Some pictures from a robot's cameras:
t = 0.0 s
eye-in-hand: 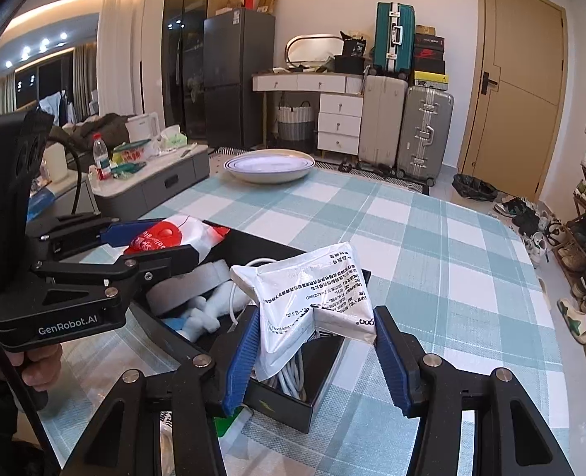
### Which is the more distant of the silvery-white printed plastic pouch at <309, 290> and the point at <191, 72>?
the point at <191, 72>

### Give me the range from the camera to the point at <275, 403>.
127 mm

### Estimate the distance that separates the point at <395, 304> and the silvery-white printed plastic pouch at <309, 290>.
174 mm

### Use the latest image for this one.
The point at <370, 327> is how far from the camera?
103 mm

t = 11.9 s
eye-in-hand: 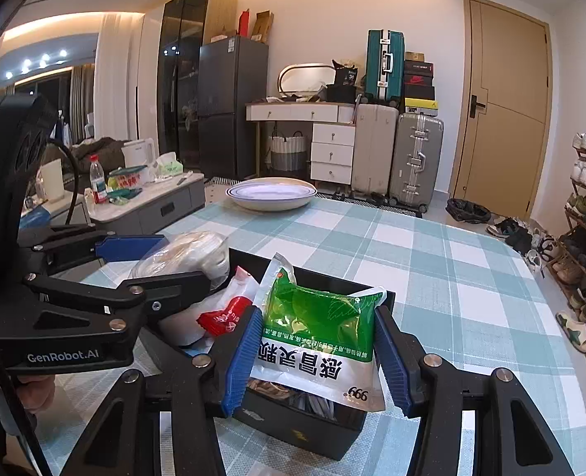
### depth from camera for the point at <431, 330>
236 mm

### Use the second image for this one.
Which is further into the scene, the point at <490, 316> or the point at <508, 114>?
the point at <508, 114>

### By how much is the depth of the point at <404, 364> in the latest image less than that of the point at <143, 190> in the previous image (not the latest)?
796 mm

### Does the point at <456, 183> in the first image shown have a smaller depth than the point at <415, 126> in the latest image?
yes

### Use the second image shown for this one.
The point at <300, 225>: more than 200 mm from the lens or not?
yes

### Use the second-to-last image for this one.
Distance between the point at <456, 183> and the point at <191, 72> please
2693 mm

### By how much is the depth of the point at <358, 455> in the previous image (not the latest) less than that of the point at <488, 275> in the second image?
194 mm

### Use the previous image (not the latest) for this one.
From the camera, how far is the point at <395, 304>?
257 mm

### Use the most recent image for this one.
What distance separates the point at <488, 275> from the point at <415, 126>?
1557 mm

